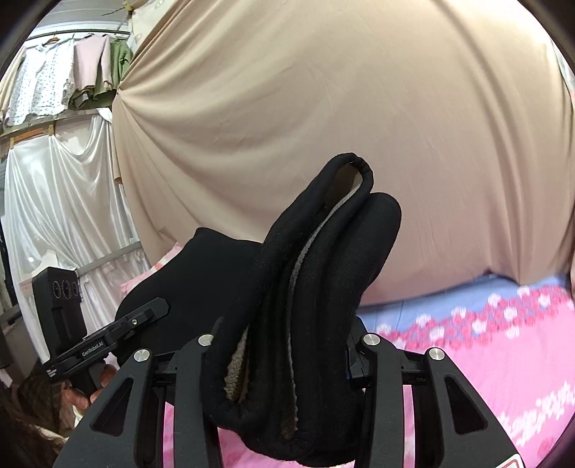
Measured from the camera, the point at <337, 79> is 31.8 centimeters away.
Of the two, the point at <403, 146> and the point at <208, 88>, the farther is the point at <208, 88>.
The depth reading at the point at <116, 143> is 72.5 centimeters.
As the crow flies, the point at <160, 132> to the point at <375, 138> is 61.8 centimeters.
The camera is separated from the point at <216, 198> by 56.0 centimeters.
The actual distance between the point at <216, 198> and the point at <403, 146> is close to 45.9 centimeters.
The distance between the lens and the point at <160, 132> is 55.3 centimeters.
